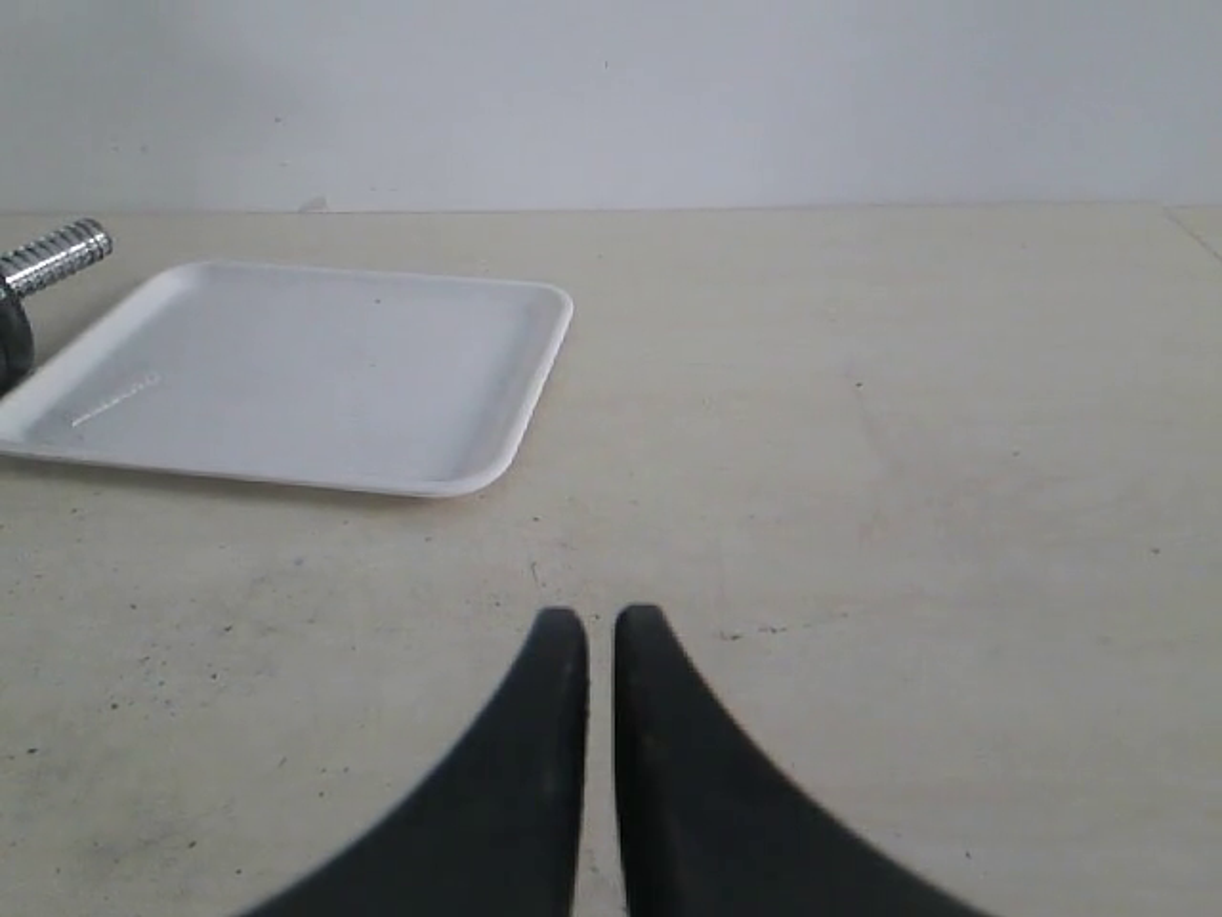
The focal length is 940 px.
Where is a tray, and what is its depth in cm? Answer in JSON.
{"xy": [308, 363], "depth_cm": 50.6}
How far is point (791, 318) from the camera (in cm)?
54.3
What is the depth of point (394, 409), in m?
0.470
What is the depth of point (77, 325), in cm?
54.8
